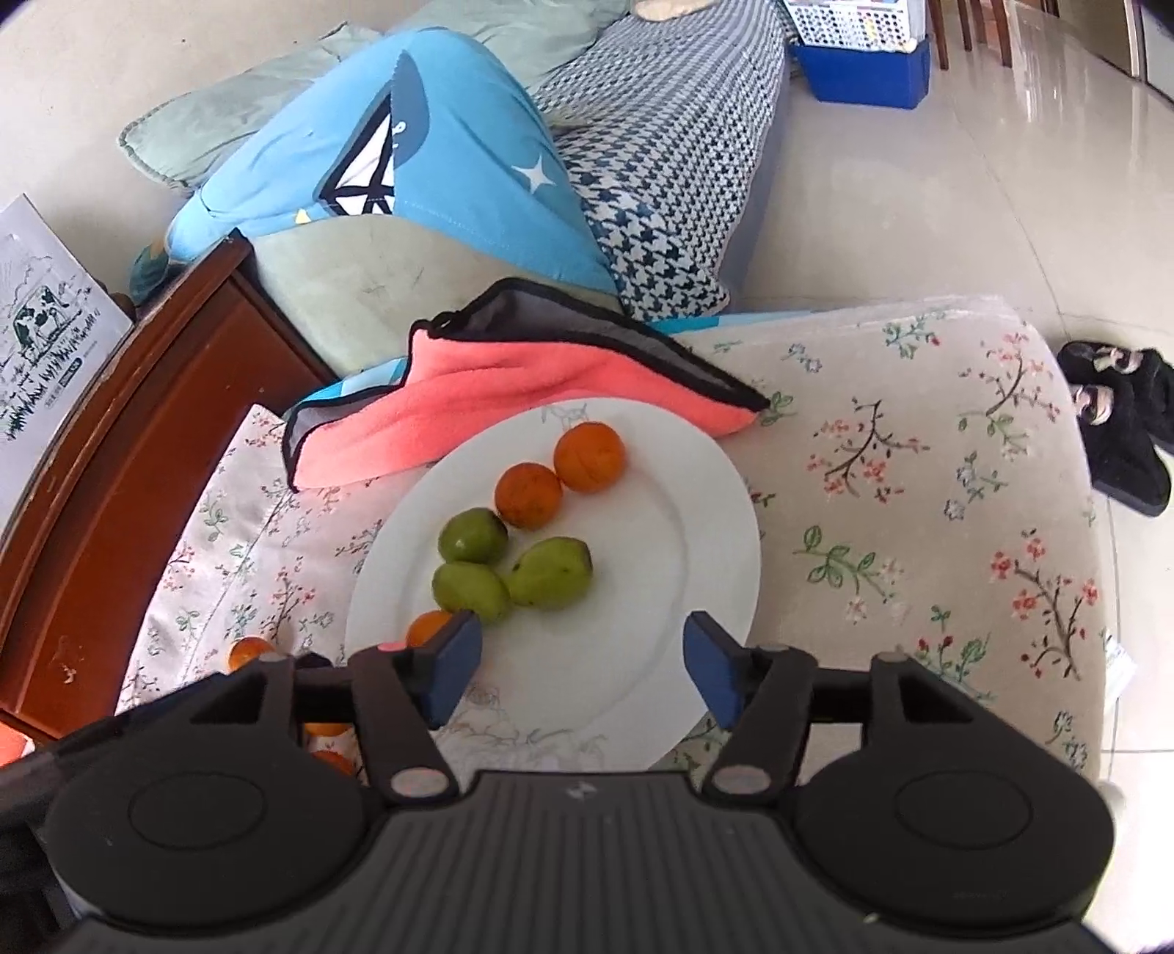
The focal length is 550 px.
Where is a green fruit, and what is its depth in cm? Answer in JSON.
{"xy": [552, 574], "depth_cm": 21.9}
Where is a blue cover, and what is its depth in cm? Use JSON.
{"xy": [422, 127], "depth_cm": 26.0}
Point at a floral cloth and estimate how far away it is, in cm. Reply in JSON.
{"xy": [915, 472], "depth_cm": 20.3}
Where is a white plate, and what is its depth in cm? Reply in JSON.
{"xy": [588, 687], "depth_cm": 20.3}
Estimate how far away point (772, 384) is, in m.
0.262
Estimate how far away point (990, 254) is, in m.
0.654
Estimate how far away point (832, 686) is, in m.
0.080
